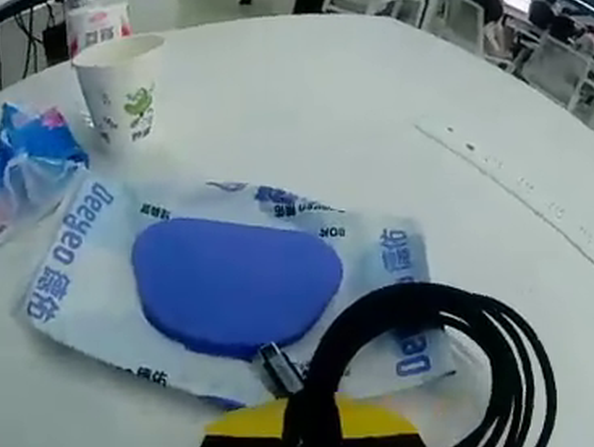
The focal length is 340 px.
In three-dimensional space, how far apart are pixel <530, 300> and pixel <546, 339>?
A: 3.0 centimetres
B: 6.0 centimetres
A

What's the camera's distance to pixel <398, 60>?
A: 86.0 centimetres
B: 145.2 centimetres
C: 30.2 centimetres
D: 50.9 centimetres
D

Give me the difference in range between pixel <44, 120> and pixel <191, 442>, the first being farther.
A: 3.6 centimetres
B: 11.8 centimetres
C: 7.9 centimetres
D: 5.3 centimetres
B

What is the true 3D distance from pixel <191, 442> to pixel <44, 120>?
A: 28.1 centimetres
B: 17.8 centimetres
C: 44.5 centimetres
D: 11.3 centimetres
A

